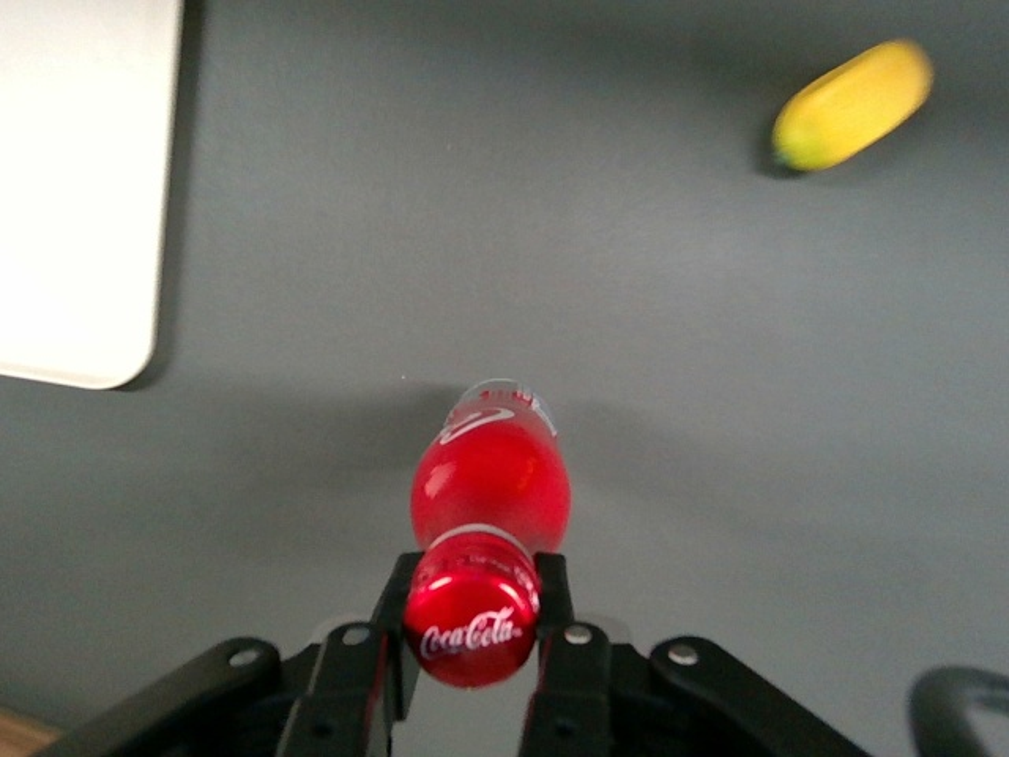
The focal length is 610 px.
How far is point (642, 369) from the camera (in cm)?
40.3
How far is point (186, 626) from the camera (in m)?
0.413
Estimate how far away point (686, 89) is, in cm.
37.7
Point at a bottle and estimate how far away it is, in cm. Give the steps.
Position in the image: (492, 492)
Edge pixels: (414, 529), (562, 538)
Span in the image = sqrt((562 - 414)^2 + (538 - 529)^2) = 148 px
Physical span: about 4.4 cm
Distance = focal length * physical span / span in the image = 610 * 4.4 / 148 = 18.1 cm
